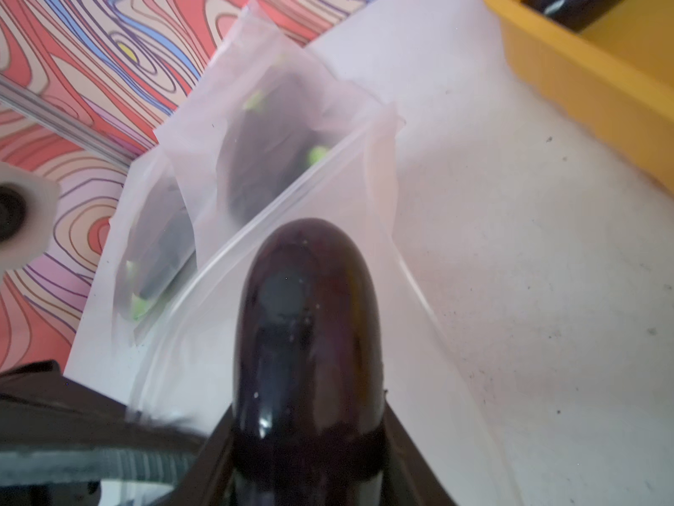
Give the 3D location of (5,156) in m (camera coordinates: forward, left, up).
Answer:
(0.488, 0.641, 0.174)

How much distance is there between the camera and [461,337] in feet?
0.631

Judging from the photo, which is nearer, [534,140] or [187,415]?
[187,415]

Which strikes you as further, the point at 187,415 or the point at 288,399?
the point at 187,415

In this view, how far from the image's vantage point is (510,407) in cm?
17.0

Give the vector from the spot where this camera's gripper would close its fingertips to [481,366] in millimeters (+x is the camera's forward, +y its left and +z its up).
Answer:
(87, -95, -14)

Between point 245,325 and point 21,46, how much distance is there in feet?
2.362

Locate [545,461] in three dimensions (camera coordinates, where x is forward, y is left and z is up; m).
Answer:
(0.157, -0.106, -0.100)

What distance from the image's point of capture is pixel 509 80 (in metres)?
0.231

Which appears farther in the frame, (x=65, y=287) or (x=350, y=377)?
(x=65, y=287)

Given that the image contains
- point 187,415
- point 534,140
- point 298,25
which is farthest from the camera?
point 298,25

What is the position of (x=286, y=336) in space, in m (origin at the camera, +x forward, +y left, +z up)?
(0.076, 0.014, -0.021)

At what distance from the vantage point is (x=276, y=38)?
408 mm

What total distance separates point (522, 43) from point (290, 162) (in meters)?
0.185

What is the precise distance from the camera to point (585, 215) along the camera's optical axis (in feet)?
0.595

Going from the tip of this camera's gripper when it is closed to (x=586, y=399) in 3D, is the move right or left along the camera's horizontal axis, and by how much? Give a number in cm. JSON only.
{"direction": "right", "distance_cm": 13.4}

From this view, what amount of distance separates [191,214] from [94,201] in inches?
18.46

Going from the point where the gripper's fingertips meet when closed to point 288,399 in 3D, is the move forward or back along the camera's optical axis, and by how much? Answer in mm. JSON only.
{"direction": "back", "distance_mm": 22}

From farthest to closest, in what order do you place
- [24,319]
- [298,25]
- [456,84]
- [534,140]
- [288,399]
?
1. [24,319]
2. [298,25]
3. [456,84]
4. [534,140]
5. [288,399]

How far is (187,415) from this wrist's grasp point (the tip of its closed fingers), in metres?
0.046

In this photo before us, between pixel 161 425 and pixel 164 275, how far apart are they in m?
0.303

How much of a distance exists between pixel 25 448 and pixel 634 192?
0.287 m

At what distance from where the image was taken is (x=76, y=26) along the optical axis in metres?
0.411

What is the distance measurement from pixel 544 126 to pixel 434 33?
148mm

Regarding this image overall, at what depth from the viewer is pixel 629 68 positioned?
0.130 meters

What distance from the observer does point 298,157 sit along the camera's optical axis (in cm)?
27.2

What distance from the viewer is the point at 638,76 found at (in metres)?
0.127
